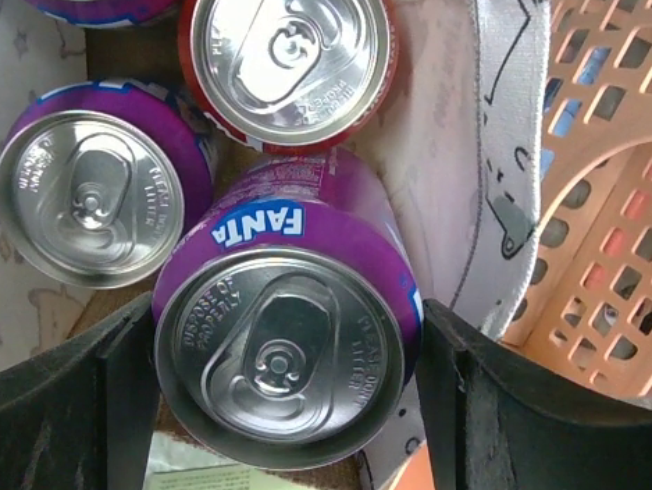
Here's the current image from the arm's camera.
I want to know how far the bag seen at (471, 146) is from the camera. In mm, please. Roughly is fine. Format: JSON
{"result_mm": 157}
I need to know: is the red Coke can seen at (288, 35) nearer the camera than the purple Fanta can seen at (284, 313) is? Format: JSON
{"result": false}
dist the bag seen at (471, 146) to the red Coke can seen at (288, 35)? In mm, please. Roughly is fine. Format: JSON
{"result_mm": 60}
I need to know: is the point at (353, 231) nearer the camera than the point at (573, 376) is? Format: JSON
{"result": true}
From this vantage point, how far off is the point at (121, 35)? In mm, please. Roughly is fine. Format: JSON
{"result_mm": 234}
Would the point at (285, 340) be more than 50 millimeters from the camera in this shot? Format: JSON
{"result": true}
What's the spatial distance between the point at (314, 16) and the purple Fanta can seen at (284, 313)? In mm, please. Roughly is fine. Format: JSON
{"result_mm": 82}
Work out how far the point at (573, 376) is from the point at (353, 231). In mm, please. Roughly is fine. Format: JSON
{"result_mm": 205}
